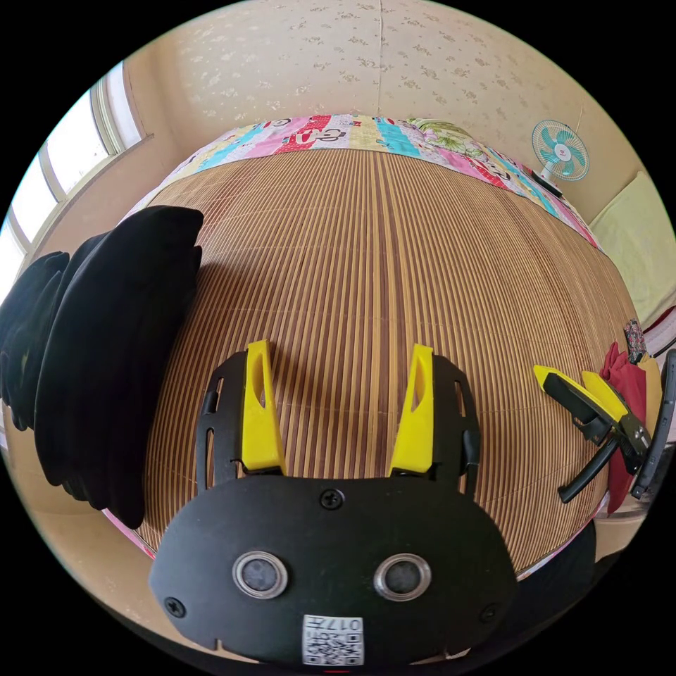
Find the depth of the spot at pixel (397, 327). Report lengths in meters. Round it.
0.16 meters.
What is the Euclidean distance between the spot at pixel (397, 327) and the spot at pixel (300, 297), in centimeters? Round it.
9 centimeters.
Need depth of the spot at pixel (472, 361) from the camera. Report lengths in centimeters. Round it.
15 centimeters.
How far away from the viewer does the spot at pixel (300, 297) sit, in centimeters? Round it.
17 centimeters.
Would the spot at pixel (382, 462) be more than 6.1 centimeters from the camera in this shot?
Yes.
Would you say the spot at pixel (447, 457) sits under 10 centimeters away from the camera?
Yes.
